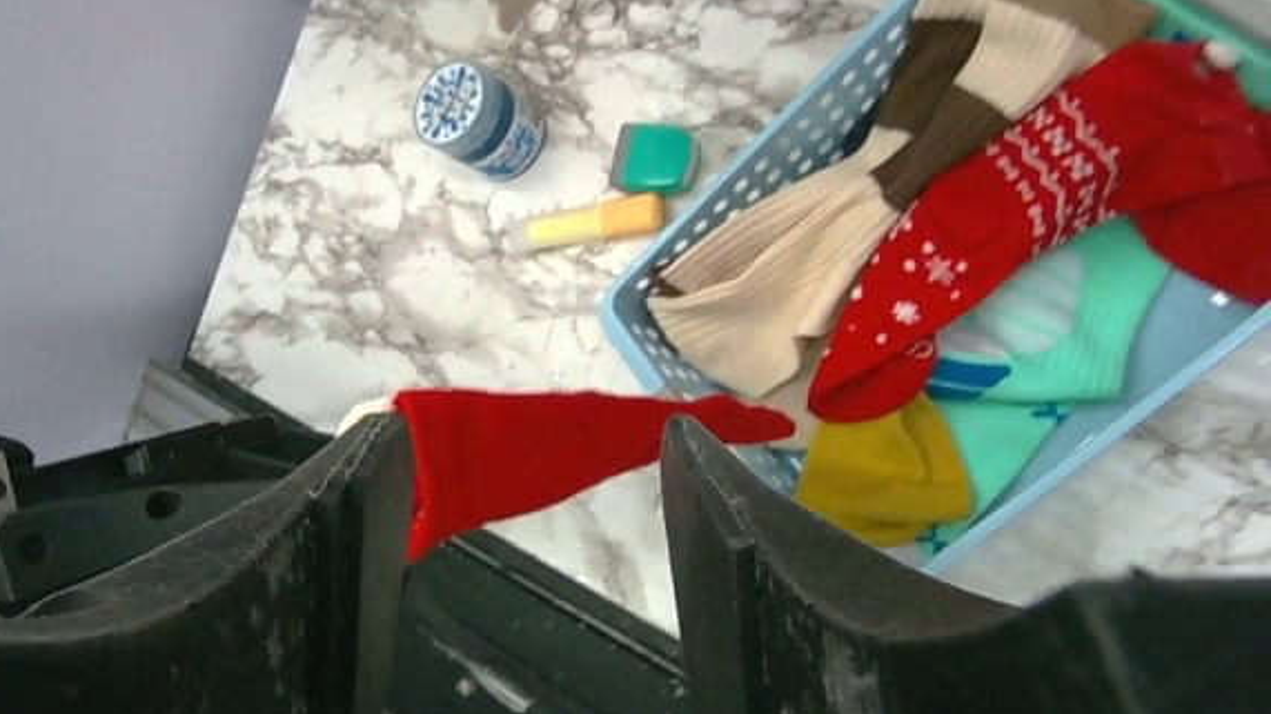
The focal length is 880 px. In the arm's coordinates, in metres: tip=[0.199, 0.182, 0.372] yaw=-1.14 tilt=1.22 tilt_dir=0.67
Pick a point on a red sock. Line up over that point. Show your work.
Red sock: pixel (497, 454)
Spot straight below the gripper: (933, 520)
Gap right in the picture ≈ -0.058 m
Gap up in the picture ≈ 0.009 m
Picture right, in the arm's axes = (cos(yaw), sin(yaw)) = (cos(-1.14), sin(-1.14)) = (0.418, -0.909)
Picture up, in the arm's axes = (-sin(yaw), cos(yaw)) = (0.909, 0.418)
Move = gap right * picture right + gap up * picture up = -0.058 * (0.418, -0.909) + 0.009 * (0.909, 0.418) = (-0.016, 0.056) m
New position = tip + move = (0.199, 0.182) + (-0.016, 0.056) = (0.183, 0.238) m
Length of the move = sqrt((-0.016)^2 + 0.056^2) = 0.058 m
Lined up before moving (within 0.02 m)? 0.058 >= 0.02, so no
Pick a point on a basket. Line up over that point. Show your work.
Basket: pixel (1194, 325)
Spot straight below the gripper: (933, 520)
Gap right in the picture ≈ 0.120 m
Gap up in the picture ≈ 0.081 m
Picture right, in the arm's axes = (cos(yaw), sin(yaw)) = (cos(-1.14), sin(-1.14)) = (0.418, -0.909)
Picture up, in the arm's axes = (-sin(yaw), cos(yaw)) = (0.909, 0.418)
Move = gap right * picture right + gap up * picture up = 0.120 * (0.418, -0.909) + 0.081 * (0.909, 0.418) = (0.124, -0.075) m
New position = tip + move = (0.199, 0.182) + (0.124, -0.075) = (0.323, 0.107) m
Length of the move = sqrt(0.124^2 + (-0.075)^2) = 0.145 m
Lined up before moving (within 0.02 m)? 0.145 >= 0.02, so no
